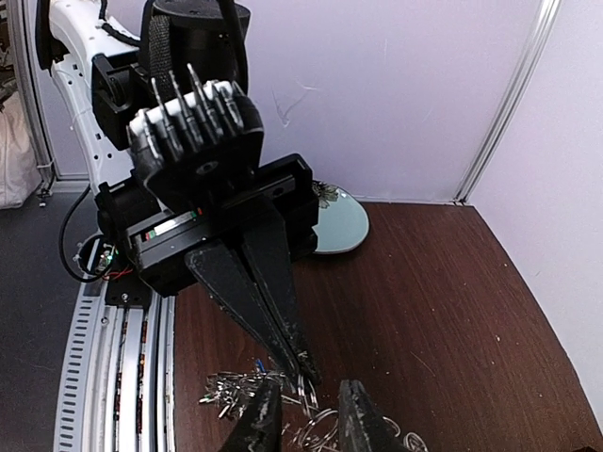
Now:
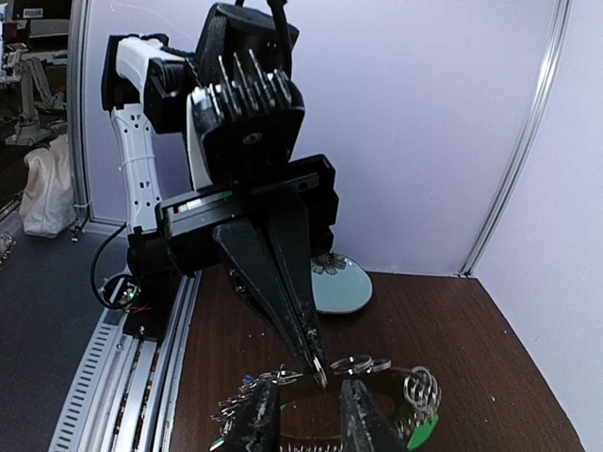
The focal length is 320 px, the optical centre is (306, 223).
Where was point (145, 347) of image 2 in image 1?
[131, 315]
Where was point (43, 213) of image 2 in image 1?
[5, 183]
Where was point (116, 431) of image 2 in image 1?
[116, 417]
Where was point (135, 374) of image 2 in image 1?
[125, 349]
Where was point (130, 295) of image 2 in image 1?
[108, 258]
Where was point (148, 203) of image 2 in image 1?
[109, 155]
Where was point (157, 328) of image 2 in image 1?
[141, 293]
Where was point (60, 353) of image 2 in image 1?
[44, 339]
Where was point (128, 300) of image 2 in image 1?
[107, 265]
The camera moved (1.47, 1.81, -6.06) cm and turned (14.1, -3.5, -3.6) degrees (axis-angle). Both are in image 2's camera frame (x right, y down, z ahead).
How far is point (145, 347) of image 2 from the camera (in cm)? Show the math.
Same point in image 1: (131, 315)
Lens distortion: too large to triangulate
Depth by eye: about 42.3 cm
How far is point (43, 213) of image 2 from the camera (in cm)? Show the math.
Same point in image 1: (5, 183)
Lens distortion: too large to triangulate
Depth by eye: about 51.3 cm
